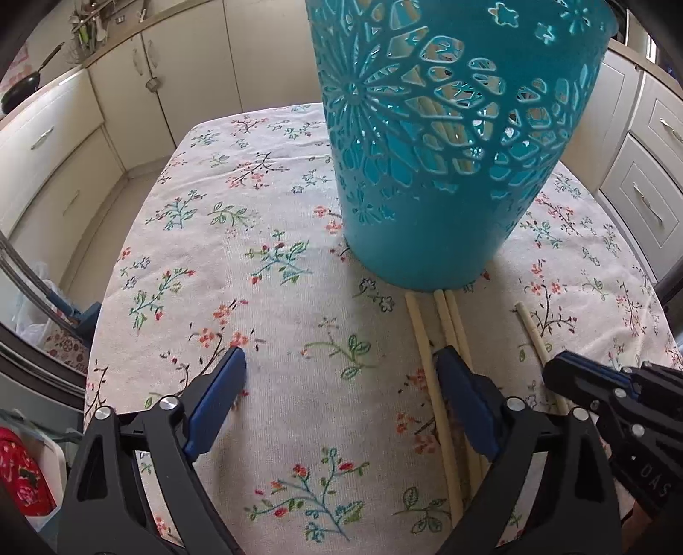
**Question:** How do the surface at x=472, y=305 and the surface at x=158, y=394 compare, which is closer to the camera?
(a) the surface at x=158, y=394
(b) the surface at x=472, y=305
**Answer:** (a) the surface at x=158, y=394

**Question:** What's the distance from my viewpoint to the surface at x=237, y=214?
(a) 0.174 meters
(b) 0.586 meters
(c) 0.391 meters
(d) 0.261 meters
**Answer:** (a) 0.174 meters

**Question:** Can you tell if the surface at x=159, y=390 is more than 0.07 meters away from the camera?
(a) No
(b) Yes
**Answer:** (b) Yes

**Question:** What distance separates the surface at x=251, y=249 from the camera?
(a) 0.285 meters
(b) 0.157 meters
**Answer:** (b) 0.157 meters

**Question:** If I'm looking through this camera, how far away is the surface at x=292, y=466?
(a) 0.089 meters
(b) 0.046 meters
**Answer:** (a) 0.089 meters

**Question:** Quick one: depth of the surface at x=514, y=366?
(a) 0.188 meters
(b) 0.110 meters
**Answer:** (b) 0.110 meters

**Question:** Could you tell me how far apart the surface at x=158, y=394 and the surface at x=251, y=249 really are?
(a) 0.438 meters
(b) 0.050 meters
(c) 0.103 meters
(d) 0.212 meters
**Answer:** (c) 0.103 meters

